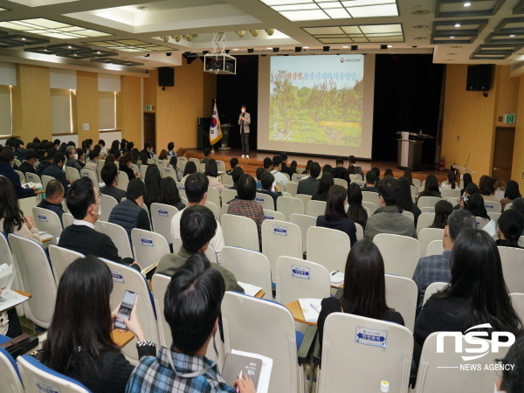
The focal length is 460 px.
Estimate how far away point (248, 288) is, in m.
3.078
